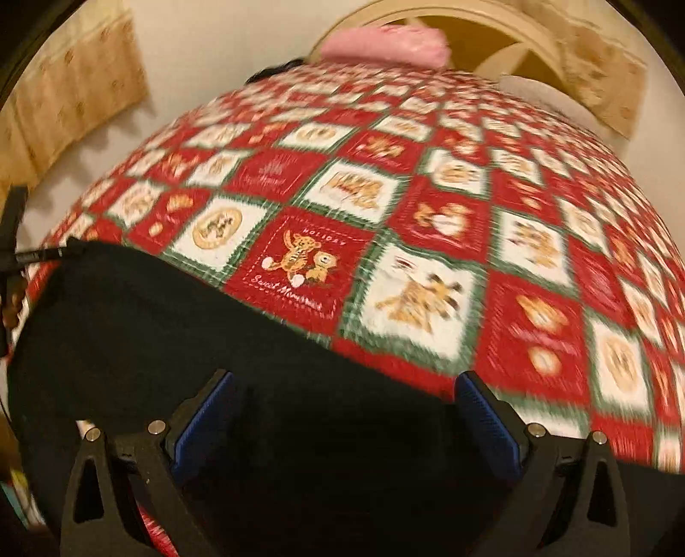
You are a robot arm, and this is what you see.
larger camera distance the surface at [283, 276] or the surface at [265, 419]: The surface at [283, 276]
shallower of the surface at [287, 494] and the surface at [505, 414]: The surface at [505, 414]
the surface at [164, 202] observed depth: 0.252 meters
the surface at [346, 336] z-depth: 0.153 meters
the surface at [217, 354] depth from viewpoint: 0.143 meters
